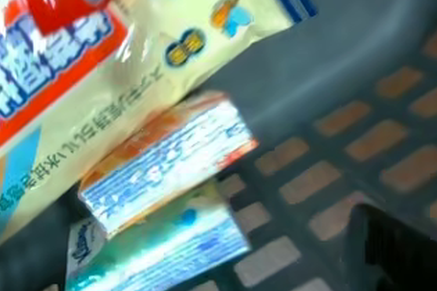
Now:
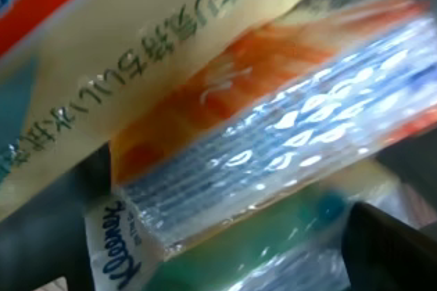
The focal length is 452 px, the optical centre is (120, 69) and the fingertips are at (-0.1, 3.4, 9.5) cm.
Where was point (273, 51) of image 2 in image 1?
[162, 122]
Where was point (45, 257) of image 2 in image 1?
[43, 273]
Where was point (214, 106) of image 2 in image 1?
[131, 149]
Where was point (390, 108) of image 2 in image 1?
[217, 147]
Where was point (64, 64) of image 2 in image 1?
[54, 131]
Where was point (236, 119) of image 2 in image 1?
[140, 154]
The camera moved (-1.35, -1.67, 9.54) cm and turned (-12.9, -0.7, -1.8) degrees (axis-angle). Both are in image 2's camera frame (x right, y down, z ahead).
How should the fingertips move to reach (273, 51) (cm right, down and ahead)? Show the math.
Same point in image 1: (162, 122)
Lens distortion: small
With the camera's turn undone = (162, 122) rotated by (12.9, 0.7, 1.8) degrees = (167, 21)
Disparity in x = 167 - 273 = -106 px
Pixels from centre = 167 - 120 = 47 px
Depth = (focal length × move right - pixels from centre × move ahead) / disparity = (452 × (-1.35) - 47 × 9.54) / (-106) = (-610.2 - 448.38) / (-106) = -1058.58 / (-106) = 10.0 cm
Right of the camera = (x - centre x) × depth / focal length = (273 - 120) × 10.0 / 452 = 3.4 cm
Down from the camera = (y - centre y) × depth / focal length = (51 - 69) × 10.0 / 452 = -0.4 cm
Offset = (right, down, depth) - fingertips = (3.4, -0.4, 10.0) - (-0.1, 3.4, 9.5) = (3.5, -3.8, 0.5) cm
If I closed now, would that point be between the fingertips? no
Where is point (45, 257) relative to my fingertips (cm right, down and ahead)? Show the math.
Same point in image 1: (43, 273)
Lens distortion: small
With the camera's turn undone = (43, 273) rotated by (12.9, 0.7, 1.8) degrees = (49, 158)
Disparity in y = 158 - 257 = -99 px
Pixels from centre = 158 - 69 = 89 px
Depth = (focal length × move down - pixels from centre × move ahead) / disparity = (452 × (-1.67) - 89 × 9.54) / (-99) = (-754.84 - 849.06) / (-99) = -1603.9 / (-99) = 16.2 cm
Right of the camera = (x - centre x) × depth / focal length = (45 - 120) × 16.2 / 452 = -2.7 cm
Down from the camera = (y - centre y) × depth / focal length = (257 - 69) × 16.2 / 452 = 6.7 cm
Offset = (right, down, depth) - fingertips = (-2.7, 6.7, 16.2) - (-0.1, 3.4, 9.5) = (-2.6, 3.3, 6.7) cm
If I closed now, would that point be between the fingertips? no
